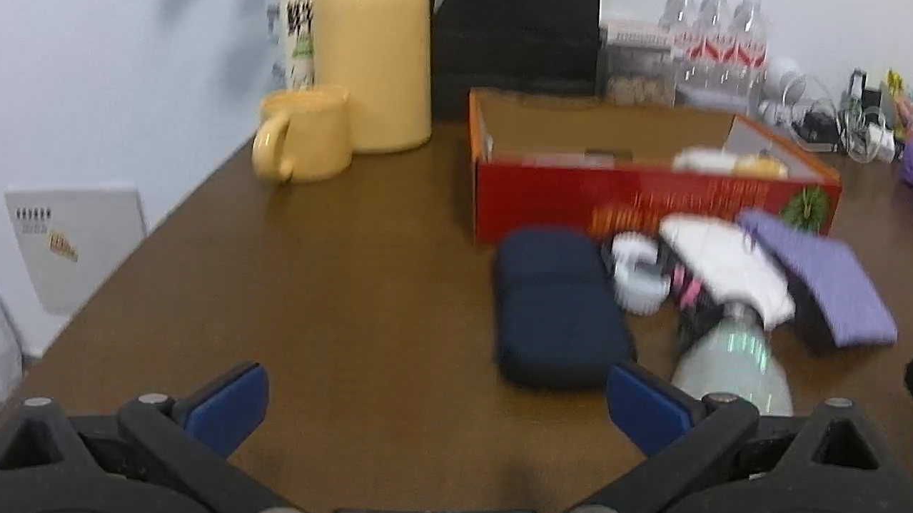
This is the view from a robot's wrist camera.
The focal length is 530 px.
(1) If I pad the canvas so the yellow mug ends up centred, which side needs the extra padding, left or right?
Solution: left
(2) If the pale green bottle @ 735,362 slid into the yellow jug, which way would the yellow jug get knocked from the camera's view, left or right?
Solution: left
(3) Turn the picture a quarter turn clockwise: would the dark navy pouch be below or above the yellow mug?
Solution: below
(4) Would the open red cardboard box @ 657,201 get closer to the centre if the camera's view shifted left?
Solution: no
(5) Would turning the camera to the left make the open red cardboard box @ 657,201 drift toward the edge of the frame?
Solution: yes
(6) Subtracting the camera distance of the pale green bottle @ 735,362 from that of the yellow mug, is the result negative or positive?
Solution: positive
